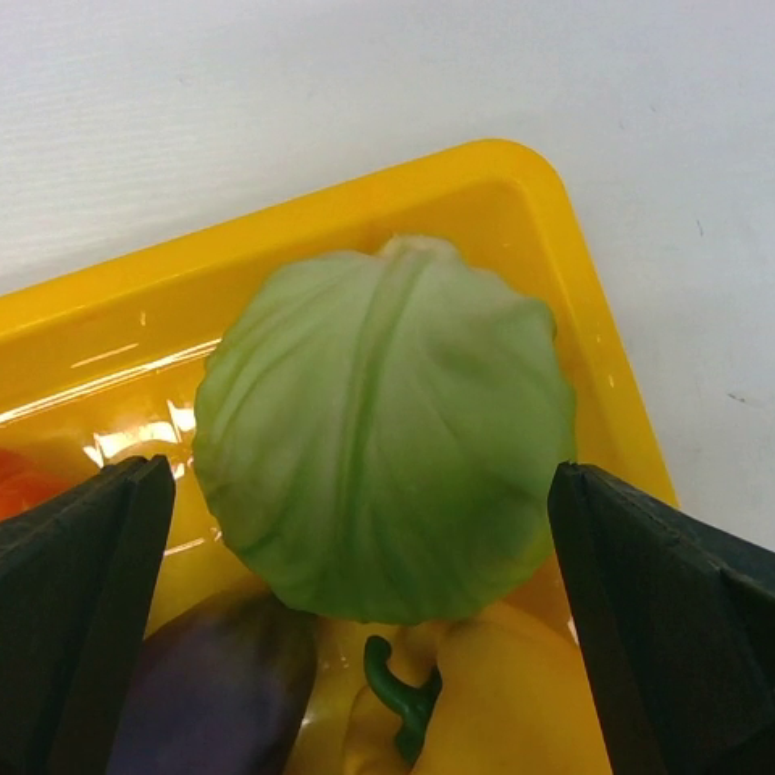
> When the yellow tray @ (52, 372) is dragged toward the photo's centre, which side of it leads, right or left?
Right
> For a narrow frame that holds only half the photo, right or left, which half should go in so the part of the yellow tray @ (52, 372) is included?
Left
